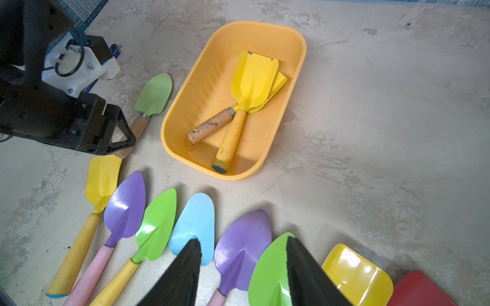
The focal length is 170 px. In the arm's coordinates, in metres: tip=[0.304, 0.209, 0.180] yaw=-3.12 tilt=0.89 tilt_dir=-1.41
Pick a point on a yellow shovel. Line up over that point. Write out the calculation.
Yellow shovel: pixel (256, 71)
Where the gripper would land: (261, 239)
Offset right in the image ~ 0.002 m
Offset up in the image ~ 0.251 m
Image right, in the arm's axes = (cos(yaw), sin(yaw)) = (cos(-3.12), sin(-3.12)) = (-1.000, -0.022)
Image up, in the arm's axes = (-sin(yaw), cos(yaw)) = (0.022, -1.000)
Move = offset right * image right + offset up * image up = 0.002 * (-1.000, -0.022) + 0.251 * (0.022, -1.000) = (0.004, -0.251) m
Target = tip + move = (0.304, 0.209) + (0.004, -0.251) = (0.308, -0.042) m
Length of the move = sqrt(0.004**2 + (-0.251)**2) = 0.251 m
Already lined up (within 0.02 m)? 0.251 >= 0.02, so no
